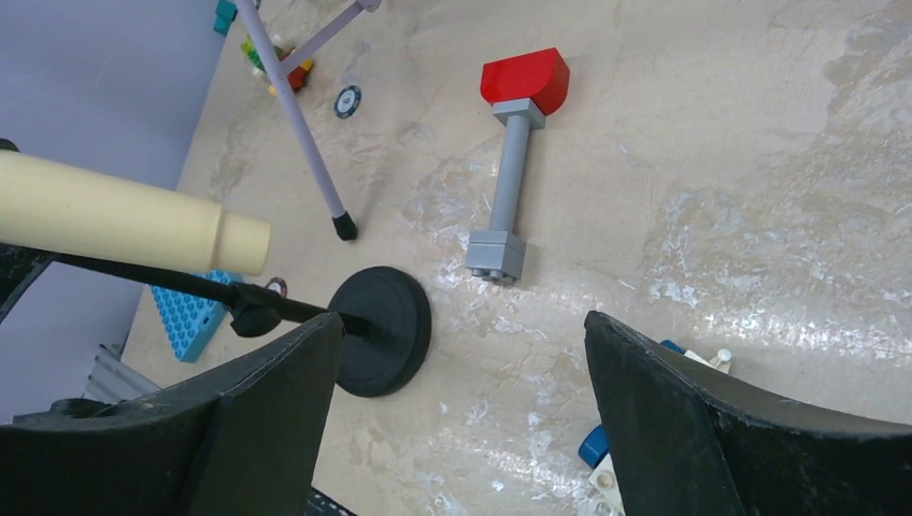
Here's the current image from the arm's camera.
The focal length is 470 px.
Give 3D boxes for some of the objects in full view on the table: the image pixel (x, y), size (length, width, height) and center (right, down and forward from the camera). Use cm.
- red plastic block: [542, 76], [6.3, 4.0, 3.3], [5.8, -13.5, 37.3] cm
- colorful toy: [522, 91], [17.6, 6.3, 3.3], [4.1, -6.8, 36.5] cm

